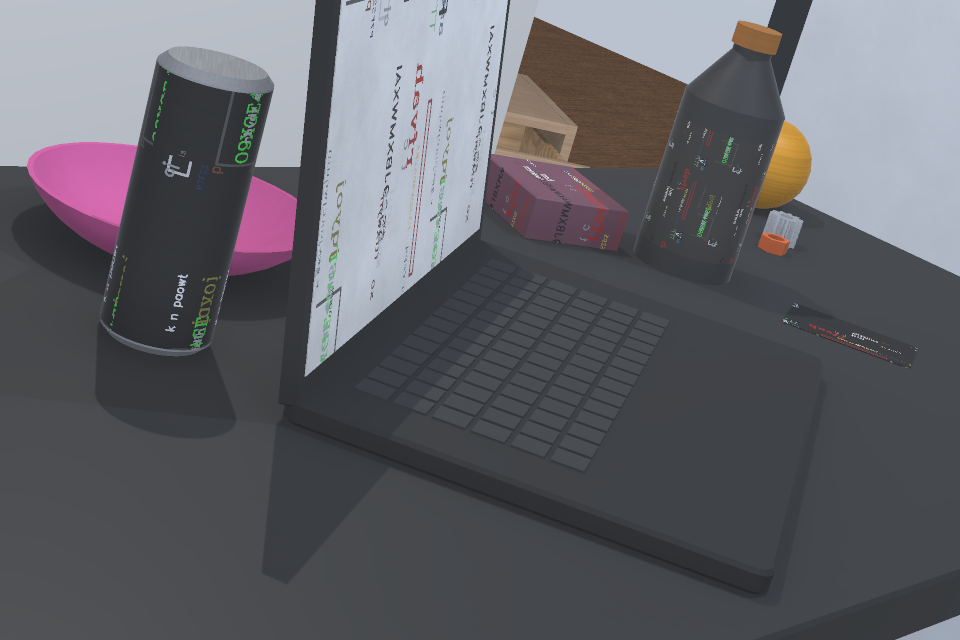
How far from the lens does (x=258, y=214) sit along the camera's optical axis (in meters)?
1.006

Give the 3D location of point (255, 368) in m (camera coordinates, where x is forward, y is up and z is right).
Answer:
(0.842, -0.023, -0.105)

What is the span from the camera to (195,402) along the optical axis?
78.7 cm

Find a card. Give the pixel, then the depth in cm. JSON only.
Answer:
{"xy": [850, 335], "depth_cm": 116.8}

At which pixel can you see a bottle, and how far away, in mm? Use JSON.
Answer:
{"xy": [715, 163], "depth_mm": 1160}

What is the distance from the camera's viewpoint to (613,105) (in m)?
5.735

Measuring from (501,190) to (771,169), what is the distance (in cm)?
28.5

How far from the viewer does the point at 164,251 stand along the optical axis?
804mm

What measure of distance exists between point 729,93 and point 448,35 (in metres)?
0.284

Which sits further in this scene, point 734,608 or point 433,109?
point 433,109

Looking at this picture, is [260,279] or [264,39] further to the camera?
[264,39]

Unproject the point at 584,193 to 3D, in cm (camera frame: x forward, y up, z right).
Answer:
(120.6, 8.5, 7.0)

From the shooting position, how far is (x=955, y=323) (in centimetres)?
127.4

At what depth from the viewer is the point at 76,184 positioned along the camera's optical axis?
0.975 metres

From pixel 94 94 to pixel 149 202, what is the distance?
0.608 meters

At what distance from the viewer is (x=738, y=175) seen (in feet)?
3.818

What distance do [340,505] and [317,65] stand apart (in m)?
0.182

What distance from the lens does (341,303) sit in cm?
82.8

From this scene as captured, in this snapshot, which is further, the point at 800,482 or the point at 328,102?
the point at 800,482
